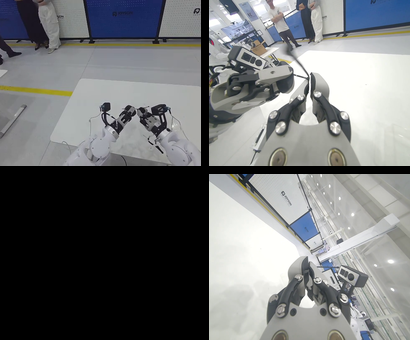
**Question:** Which one is closer to the lens, the cardboard box seen at (259, 48) or point (341, 91), in this image?
**Answer:** Of the two, the cardboard box seen at (259, 48) and point (341, 91), the one nearest the camera is point (341, 91).

**Question:** Say the depth of point (302, 34).
**Answer:** Judging by eye, point (302, 34) is 2.965 m from the camera.

**Question:** Which is nearer to the camera, would you say: point (310, 15) or point (273, 136)?
**Answer:** Out of point (310, 15) and point (273, 136), closest to the camera is point (273, 136).

**Question:** Given point (345, 135) and point (243, 82), return the one farther from the camera.
**Answer:** Comparing how far point (345, 135) and point (243, 82) are from the camera, the farther is point (243, 82).

**Question:** Give me the direct distance from the cardboard box seen at (259, 48) to point (273, 136).
**Answer:** Point (273, 136) lies at a distance from the cardboard box seen at (259, 48) of about 1.798 m.

